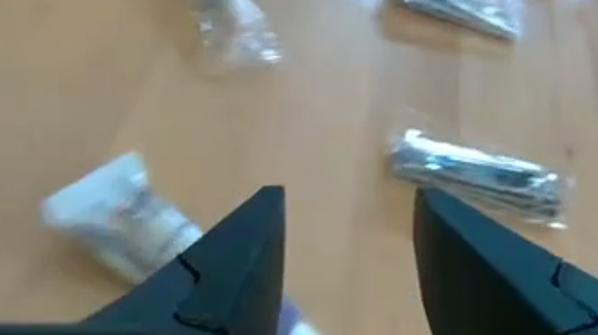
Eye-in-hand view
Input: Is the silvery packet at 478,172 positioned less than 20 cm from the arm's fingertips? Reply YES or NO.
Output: YES
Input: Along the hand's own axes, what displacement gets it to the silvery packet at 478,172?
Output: 69 mm right, 56 mm down, 132 mm forward
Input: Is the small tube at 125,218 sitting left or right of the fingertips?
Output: left
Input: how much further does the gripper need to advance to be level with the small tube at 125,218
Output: around 53 mm
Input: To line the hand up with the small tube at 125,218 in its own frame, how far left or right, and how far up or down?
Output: 60 mm left, 33 mm down
